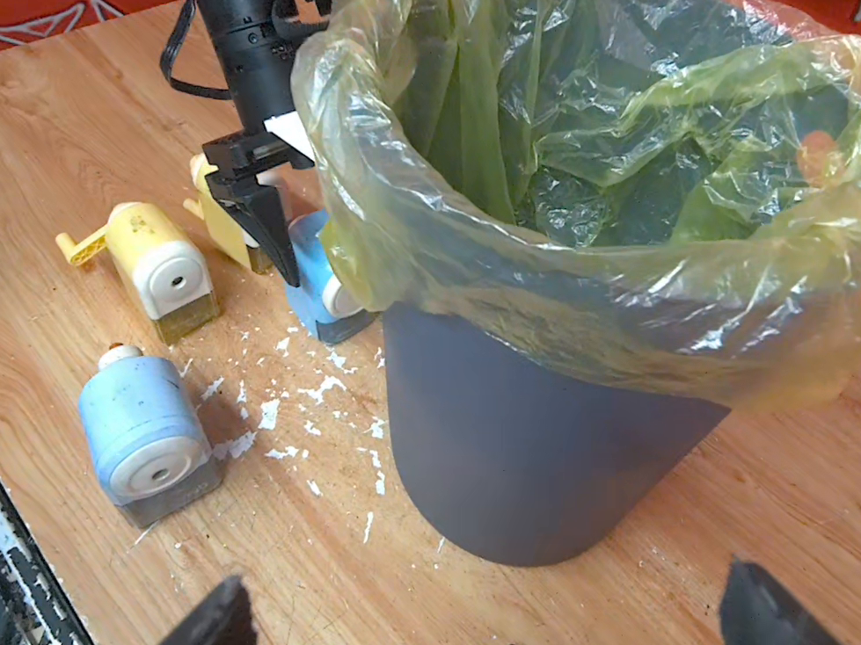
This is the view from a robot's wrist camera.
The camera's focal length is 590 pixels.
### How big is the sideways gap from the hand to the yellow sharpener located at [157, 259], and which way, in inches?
left 9.1

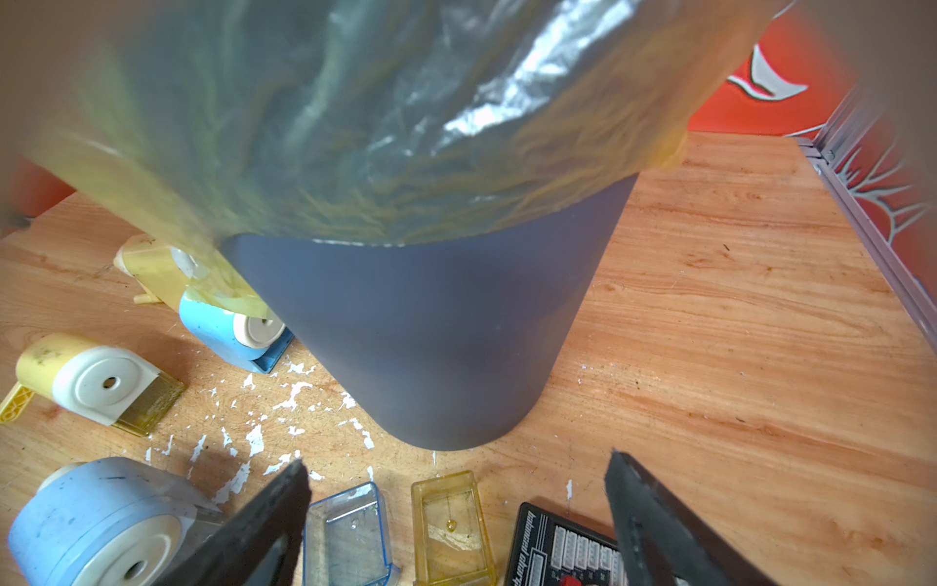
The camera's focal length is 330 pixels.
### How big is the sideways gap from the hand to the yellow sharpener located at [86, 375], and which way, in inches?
left 10.6

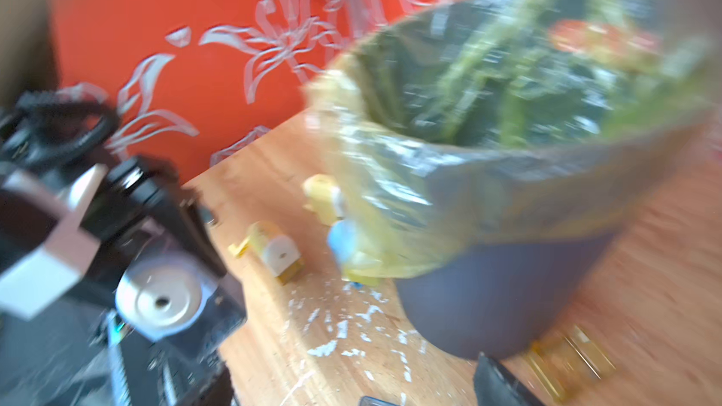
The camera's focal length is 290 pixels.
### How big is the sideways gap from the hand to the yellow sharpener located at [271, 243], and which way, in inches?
left 4.5

